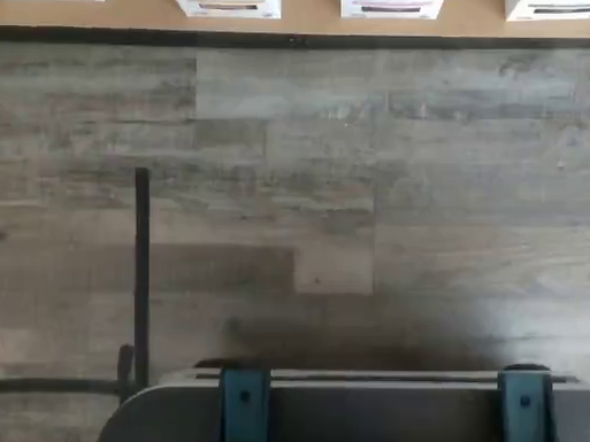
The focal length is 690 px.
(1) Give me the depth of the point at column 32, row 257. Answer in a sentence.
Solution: The range from the camera to the point at column 32, row 257 is 0.96 m.
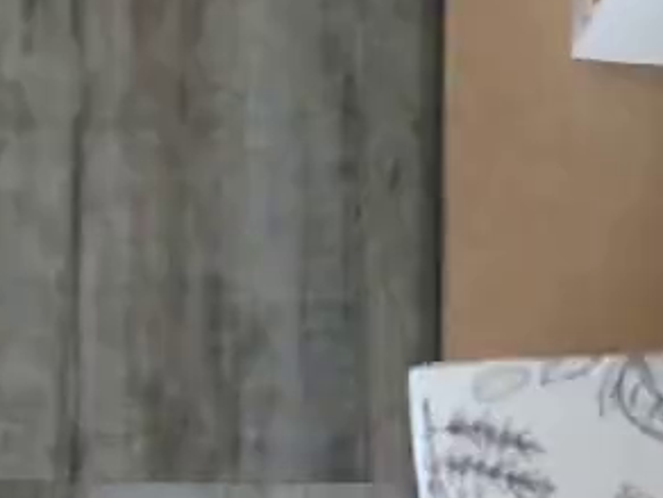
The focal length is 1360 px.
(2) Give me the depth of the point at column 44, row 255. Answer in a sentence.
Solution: The range from the camera to the point at column 44, row 255 is 0.41 m.
